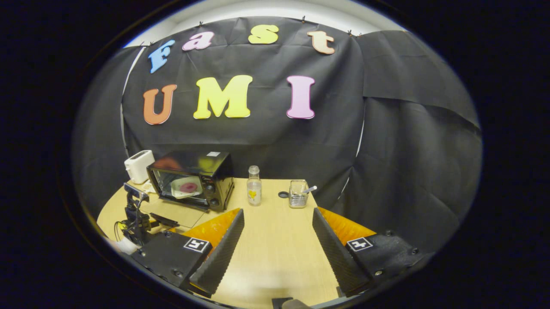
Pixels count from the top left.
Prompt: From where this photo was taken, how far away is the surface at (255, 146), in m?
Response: Around 0.798 m.

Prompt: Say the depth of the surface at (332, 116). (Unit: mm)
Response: Approximately 770 mm.

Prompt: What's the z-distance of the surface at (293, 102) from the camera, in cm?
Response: 72.4 cm.

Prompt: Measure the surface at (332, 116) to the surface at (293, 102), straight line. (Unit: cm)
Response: The distance is about 26.4 cm.

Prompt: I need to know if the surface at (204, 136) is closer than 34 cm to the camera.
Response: No

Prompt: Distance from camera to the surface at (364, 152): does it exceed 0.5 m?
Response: Yes

